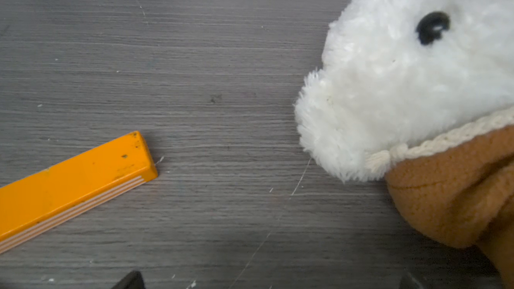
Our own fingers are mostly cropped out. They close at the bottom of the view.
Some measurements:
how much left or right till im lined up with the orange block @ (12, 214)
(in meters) I'd say 0.137 meters to the left.
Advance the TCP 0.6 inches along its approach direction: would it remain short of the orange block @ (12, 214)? Yes.
